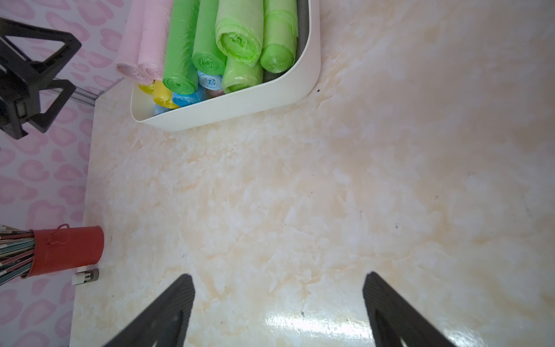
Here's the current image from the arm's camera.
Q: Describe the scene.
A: A shiny, cream marbled surface has a white bin at the top holding green and pink rolls along with some smaller colourful items. On the left are a red cup with thin sticks in it, a black angular object and a pink patterned surface. Two dark gripper fingers show at the bottom edge.
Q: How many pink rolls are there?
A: Two pink rolls.
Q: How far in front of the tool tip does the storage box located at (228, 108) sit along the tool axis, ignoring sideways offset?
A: 9.7 in
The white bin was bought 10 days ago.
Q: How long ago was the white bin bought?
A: 10 days ago.
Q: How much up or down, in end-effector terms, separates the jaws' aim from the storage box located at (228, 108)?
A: Up: 1.5 in
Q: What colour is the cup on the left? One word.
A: Red
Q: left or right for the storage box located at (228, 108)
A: Left
